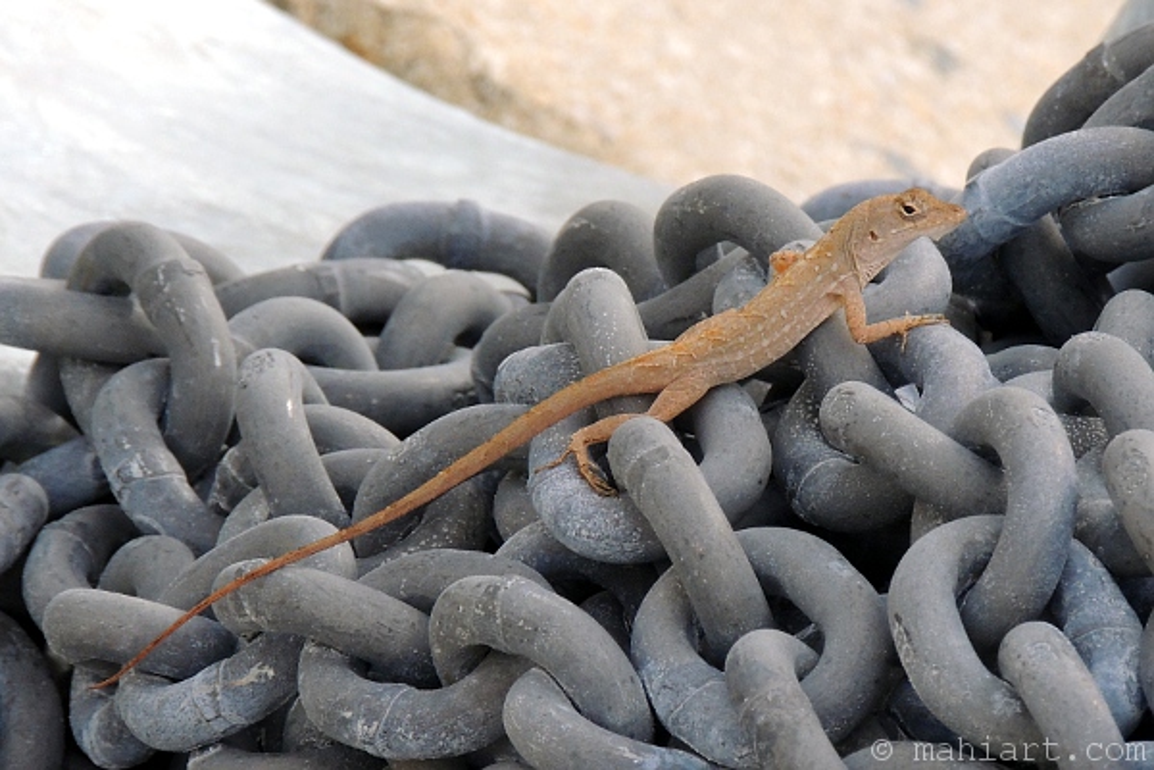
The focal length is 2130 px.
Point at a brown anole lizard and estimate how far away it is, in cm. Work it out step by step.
Position in the image: (689, 359)
Opposite edges: (104, 682), (958, 212)
Size in the image = √((958 − 104)² + (682 − 212)²) = 975 px
Real size ≈ 16.0 cm
Distance from the camera = focal length × real size ÷ size in the image = 2130 × 16.0 ÷ 975 = 35.0 cm
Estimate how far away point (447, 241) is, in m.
0.478
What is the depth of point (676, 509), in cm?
30.8
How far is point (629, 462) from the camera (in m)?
0.316
